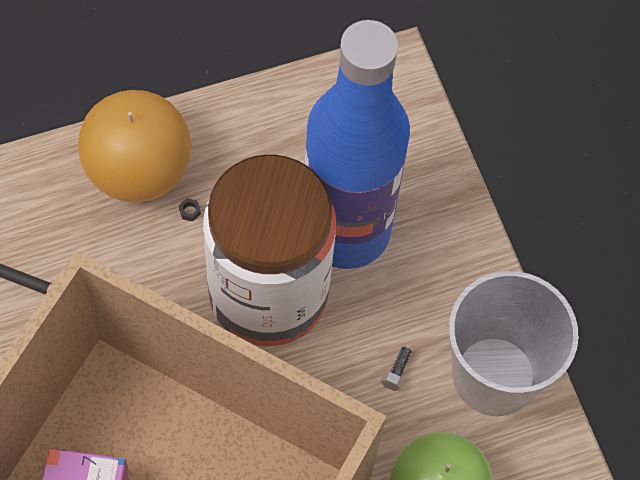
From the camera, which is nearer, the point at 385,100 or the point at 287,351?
the point at 385,100

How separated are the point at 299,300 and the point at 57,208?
19.7 centimetres

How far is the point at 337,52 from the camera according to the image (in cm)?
108.2

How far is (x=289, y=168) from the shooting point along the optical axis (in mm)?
900

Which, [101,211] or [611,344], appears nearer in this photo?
[101,211]

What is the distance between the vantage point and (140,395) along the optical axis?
972 mm

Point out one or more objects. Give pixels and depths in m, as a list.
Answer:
- bottle (361,143): 0.872 m
- jar (269,249): 0.878 m

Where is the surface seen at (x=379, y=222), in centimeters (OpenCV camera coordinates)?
(3.7, -1.1, 96.2)

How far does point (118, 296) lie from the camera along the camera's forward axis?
88.9cm

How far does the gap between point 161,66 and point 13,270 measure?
1.047 m

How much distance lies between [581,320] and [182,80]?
59.3 centimetres

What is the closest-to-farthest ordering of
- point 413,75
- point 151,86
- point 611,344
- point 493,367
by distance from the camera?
point 493,367
point 413,75
point 611,344
point 151,86

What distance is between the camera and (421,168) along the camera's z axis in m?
1.047

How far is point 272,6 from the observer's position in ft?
6.757

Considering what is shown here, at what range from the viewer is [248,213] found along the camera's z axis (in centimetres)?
88.7

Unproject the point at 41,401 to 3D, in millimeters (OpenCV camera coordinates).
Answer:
(-167, 97, 935)

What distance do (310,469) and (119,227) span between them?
0.675 ft

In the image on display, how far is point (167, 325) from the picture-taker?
34.95 inches
